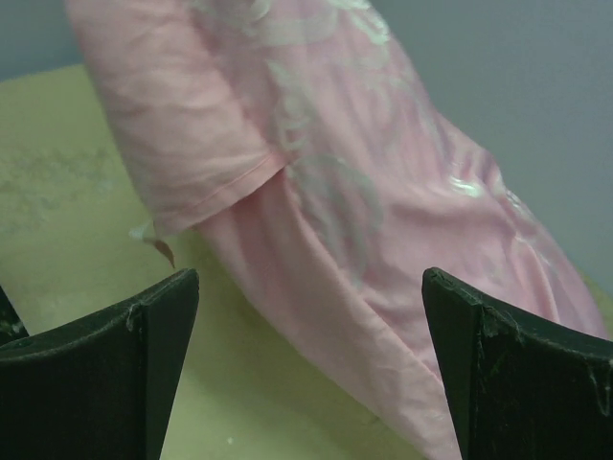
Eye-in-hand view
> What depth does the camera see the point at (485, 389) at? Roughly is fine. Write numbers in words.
Ninety-six millimetres.
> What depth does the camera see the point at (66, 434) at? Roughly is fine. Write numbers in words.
Seventy-two millimetres.
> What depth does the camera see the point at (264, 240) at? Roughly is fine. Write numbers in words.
Two hundred sixty-six millimetres.
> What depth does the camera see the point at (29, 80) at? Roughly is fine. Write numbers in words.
Five hundred fifty-two millimetres.
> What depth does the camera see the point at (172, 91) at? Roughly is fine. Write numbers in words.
Two hundred five millimetres.
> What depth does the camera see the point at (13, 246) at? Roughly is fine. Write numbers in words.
Four hundred twenty-four millimetres.
